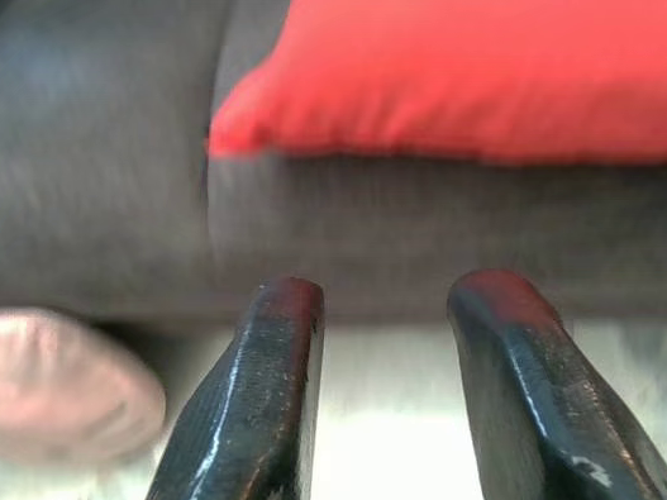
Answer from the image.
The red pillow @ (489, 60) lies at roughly 28.5 cm from the camera.
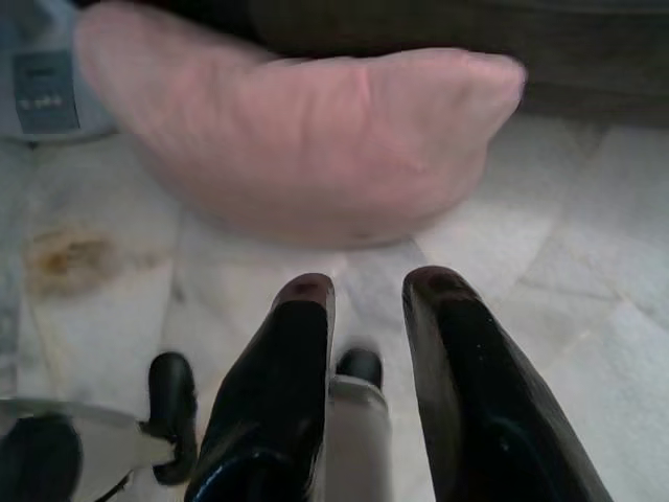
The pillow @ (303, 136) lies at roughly 37.6 cm from the camera.
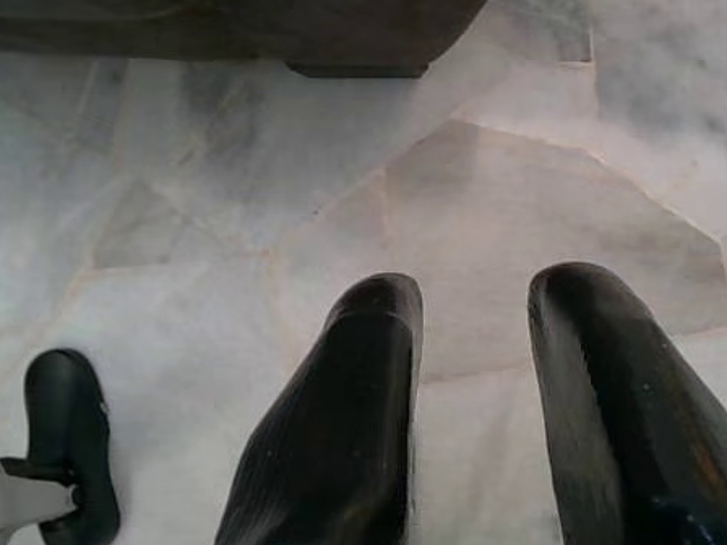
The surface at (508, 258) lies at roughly 65.0 cm from the camera.
